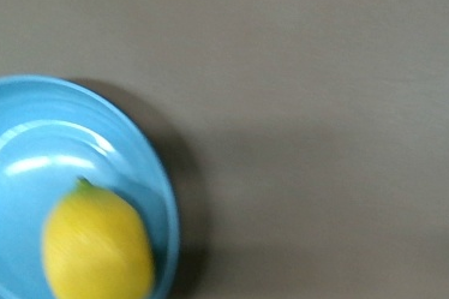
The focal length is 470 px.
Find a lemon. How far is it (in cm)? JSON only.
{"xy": [96, 247], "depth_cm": 28.0}
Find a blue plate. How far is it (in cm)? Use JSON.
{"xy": [0, 154], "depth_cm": 32.7}
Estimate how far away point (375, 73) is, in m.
0.29
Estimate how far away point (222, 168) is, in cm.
31.4
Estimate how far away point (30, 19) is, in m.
0.32
